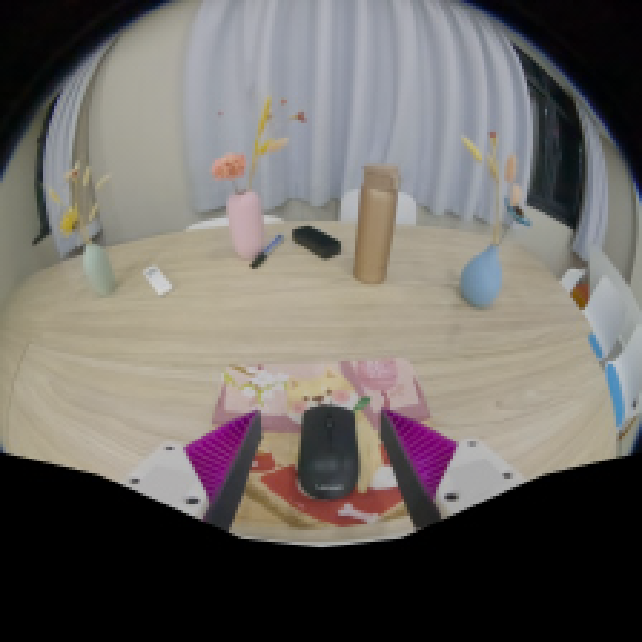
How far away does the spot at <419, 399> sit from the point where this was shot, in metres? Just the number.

0.289

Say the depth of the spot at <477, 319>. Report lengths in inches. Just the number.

16.0

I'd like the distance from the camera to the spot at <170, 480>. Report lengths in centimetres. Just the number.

6.6

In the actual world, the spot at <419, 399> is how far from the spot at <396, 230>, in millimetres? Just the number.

532

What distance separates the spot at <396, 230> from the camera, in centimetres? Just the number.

67.0

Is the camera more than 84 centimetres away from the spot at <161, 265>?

no

